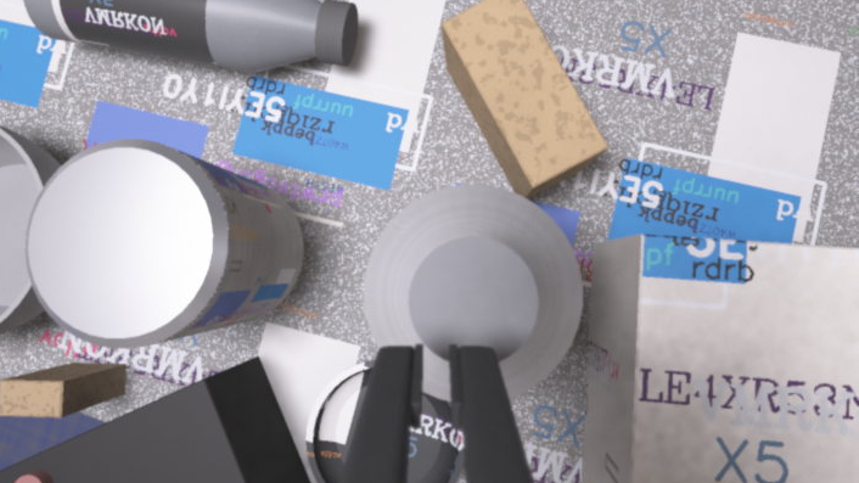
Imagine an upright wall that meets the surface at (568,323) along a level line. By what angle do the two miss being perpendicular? 58 degrees.
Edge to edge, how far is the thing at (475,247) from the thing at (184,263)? 5 cm.
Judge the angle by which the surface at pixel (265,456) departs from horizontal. 90 degrees.
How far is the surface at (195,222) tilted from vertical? 90 degrees.
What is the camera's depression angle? 86 degrees.
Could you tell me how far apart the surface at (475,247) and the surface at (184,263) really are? 12 cm.
